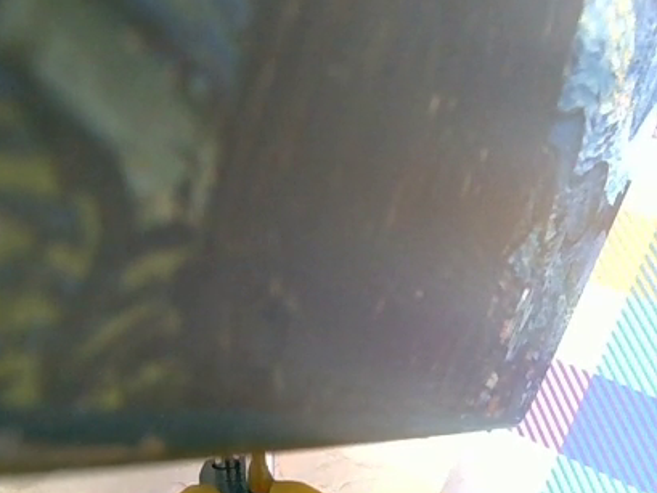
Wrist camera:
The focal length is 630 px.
Prompt: Do you think the spot at pixel (571,437) or the spot at pixel (418,452) is closer to the camera?
Response: spot at pixel (418,452)

Prompt: the depth at the spot at pixel (413,448)? Use inches.
Response: 16.5

Prompt: For this image, determine the depth of the spot at pixel (485,492). Use inches.
Response: 25.2

Prompt: Camera distance of the spot at pixel (625,411)? Use inches.
Response: 25.1

